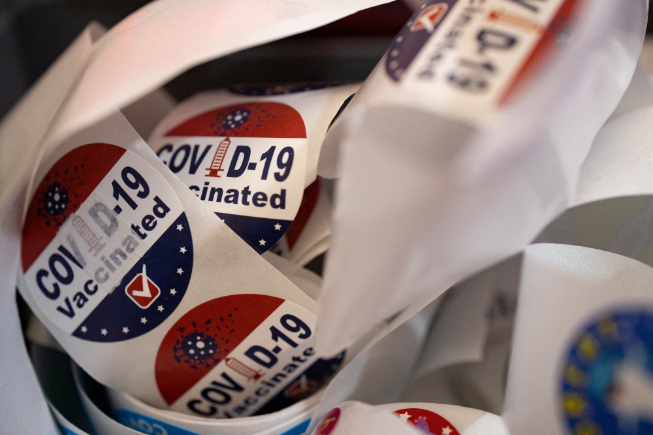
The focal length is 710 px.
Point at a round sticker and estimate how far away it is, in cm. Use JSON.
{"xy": [105, 245], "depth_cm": 17.5}
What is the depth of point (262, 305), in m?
0.18
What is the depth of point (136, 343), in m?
0.18
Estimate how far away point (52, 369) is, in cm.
21.4
